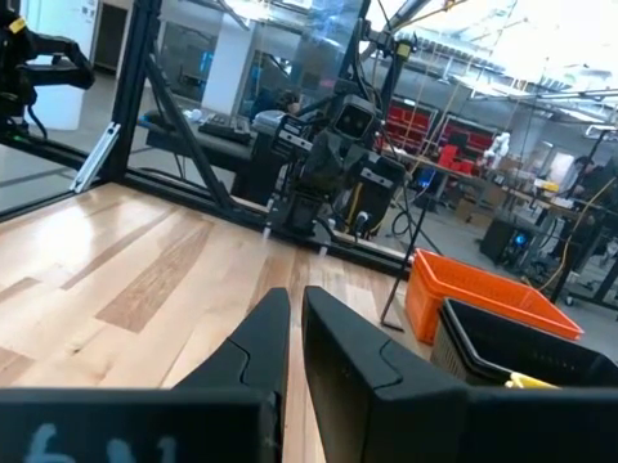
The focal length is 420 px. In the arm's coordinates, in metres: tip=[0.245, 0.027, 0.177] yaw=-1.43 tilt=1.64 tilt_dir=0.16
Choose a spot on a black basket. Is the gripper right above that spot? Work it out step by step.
Black basket: pixel (488, 346)
Going straight down, the gripper lands: below the image
Offset right in the image: about 0.256 m
Offset up in the image: about 0.255 m
Image right, in the arm's axes = (cos(yaw), sin(yaw)) = (cos(-1.43), sin(-1.43)) = (0.140, -0.990)
Image up, in the arm's axes = (-sin(yaw), cos(yaw)) = (0.990, 0.140)
Move = offset right * image right + offset up * image up = 0.256 * (0.140, -0.990) + 0.255 * (0.990, 0.140) = (0.288, -0.218) m
Target = tip + move = (0.245, 0.027) + (0.288, -0.218) = (0.533, -0.191) m
Distance to move = sqrt(0.288^2 + (-0.218)^2) = 0.361 m
Lined up (within 0.02 m)? 0.361 >= 0.02, so no
